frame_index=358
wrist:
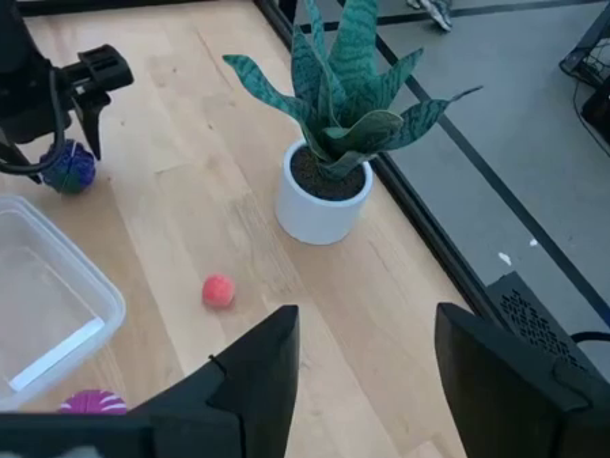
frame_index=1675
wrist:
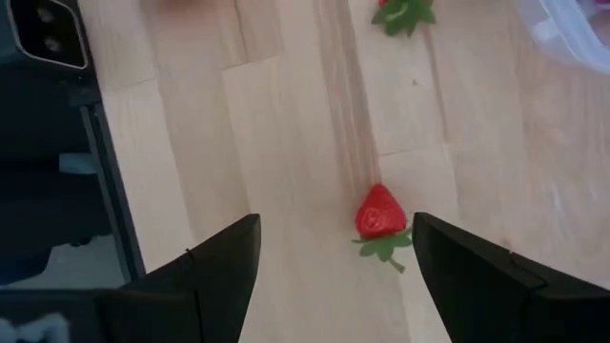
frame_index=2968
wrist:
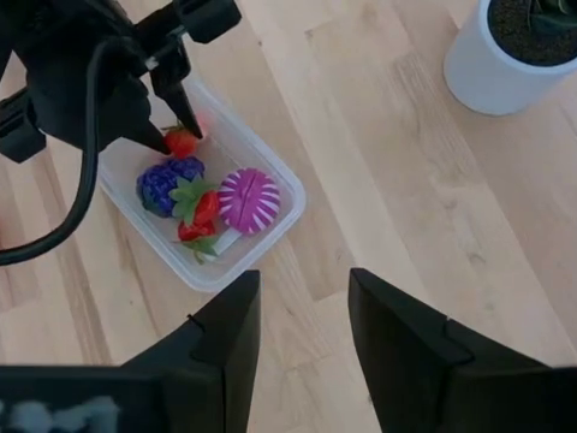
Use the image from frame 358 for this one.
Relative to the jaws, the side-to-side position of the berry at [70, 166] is 10.1 in to the left.
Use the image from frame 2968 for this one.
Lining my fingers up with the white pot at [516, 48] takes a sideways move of 7.2 in to the right.
